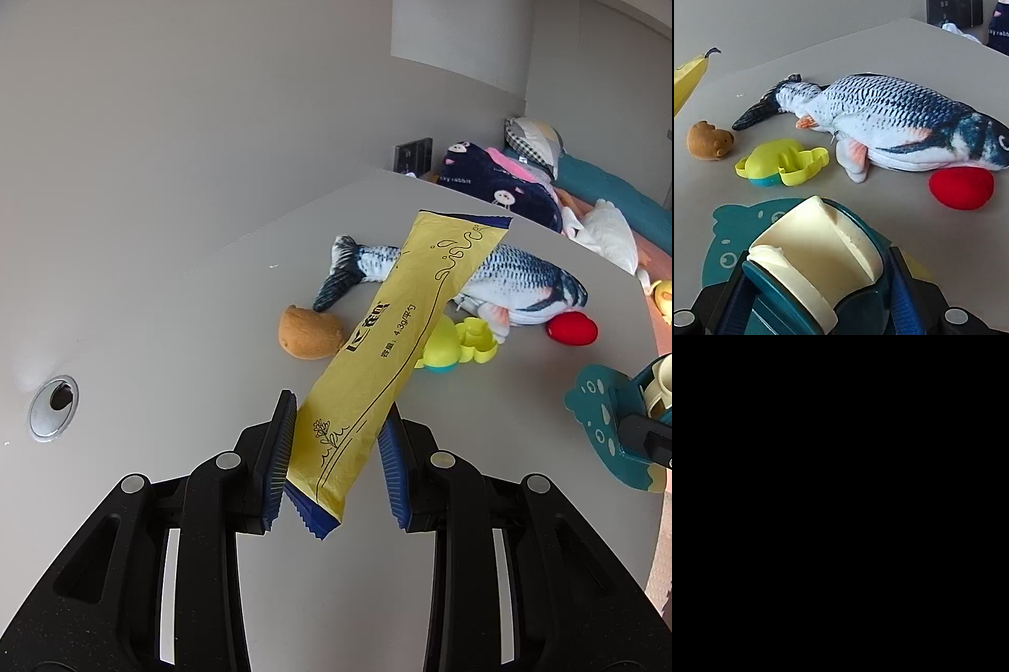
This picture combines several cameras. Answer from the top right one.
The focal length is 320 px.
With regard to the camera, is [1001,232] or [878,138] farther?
[878,138]

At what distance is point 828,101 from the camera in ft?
0.860

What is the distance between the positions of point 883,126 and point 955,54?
24.0 cm

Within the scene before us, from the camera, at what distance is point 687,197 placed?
0.253 metres

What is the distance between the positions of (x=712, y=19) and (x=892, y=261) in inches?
15.71

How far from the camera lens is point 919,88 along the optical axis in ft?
0.790

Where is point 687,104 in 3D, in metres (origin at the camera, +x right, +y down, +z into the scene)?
(-0.205, -0.087, 0.384)

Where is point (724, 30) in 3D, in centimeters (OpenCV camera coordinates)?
(-15.8, -19.1, 38.4)

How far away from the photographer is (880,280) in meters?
0.100

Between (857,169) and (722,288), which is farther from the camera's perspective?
(857,169)

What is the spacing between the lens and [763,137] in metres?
0.301

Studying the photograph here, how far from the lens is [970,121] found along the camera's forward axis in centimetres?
21.3

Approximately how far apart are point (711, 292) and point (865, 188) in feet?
0.550

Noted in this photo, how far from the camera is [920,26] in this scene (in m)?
0.490

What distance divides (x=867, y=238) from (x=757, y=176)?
14.7 centimetres

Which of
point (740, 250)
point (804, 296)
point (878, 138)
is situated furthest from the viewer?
point (878, 138)

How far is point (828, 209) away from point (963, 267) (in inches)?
5.05

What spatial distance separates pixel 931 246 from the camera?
19.5 centimetres

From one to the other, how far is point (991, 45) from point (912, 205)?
531mm

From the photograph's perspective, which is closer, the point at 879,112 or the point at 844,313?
the point at 844,313

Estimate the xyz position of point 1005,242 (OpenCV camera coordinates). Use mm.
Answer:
(111, 49, 188)

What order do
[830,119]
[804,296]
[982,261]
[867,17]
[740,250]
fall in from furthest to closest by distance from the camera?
[867,17]
[830,119]
[982,261]
[740,250]
[804,296]

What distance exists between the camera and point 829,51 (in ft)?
1.436
